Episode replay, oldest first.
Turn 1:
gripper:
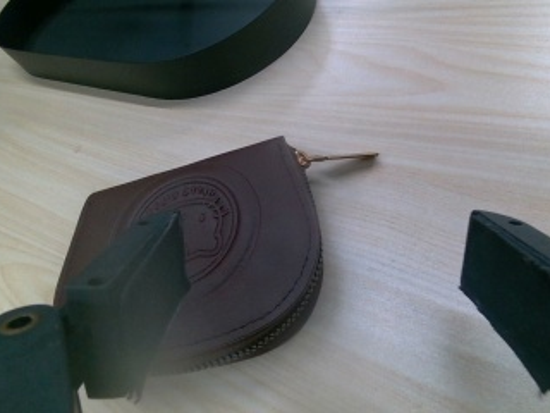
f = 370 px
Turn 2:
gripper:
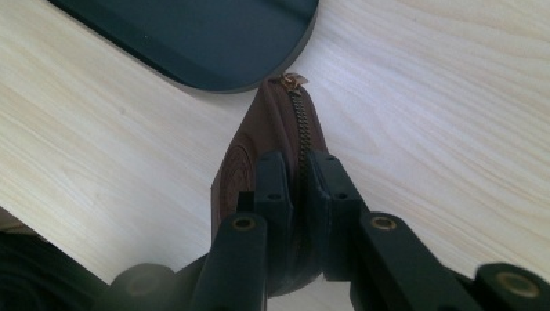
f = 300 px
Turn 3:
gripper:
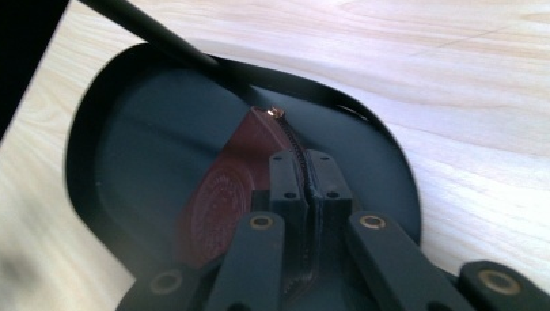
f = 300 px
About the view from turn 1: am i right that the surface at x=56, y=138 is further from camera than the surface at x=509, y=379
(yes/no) yes
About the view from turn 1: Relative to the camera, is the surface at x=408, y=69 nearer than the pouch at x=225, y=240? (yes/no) no
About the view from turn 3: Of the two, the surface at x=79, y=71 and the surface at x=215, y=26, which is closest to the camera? surface at x=215, y=26
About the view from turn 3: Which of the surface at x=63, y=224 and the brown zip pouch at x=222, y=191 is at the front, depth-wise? brown zip pouch at x=222, y=191
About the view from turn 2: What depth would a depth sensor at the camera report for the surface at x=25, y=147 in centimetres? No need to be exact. 28
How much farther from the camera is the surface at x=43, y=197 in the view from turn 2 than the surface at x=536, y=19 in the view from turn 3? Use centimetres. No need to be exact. 14
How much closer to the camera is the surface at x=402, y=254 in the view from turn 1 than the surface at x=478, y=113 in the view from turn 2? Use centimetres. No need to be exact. 9
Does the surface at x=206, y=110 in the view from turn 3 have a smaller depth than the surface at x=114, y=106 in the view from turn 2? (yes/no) yes
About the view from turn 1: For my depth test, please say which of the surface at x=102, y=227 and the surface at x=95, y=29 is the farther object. surface at x=95, y=29
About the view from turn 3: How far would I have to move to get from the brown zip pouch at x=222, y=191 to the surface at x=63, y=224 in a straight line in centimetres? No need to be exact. 22
